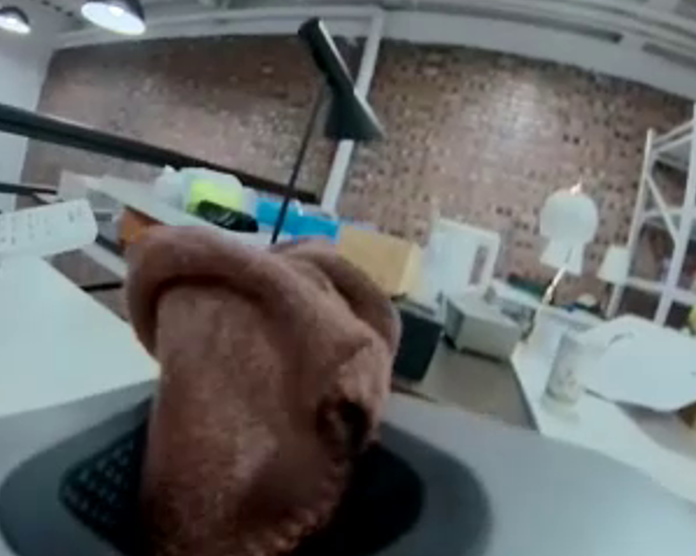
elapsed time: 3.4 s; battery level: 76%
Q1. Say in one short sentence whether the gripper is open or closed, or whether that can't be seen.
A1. The gripper's fingers can't be clearly seen, so it isn't possible to tell.

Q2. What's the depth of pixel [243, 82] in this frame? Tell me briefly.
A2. The camera is 2.82 m from pixel [243, 82].

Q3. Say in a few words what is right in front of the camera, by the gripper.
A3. A bunched-up brown cloth

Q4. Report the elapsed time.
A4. 3.4 s

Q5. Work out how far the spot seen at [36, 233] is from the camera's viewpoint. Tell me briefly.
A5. Its depth is about 0.17 m.

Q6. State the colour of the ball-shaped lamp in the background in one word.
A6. White

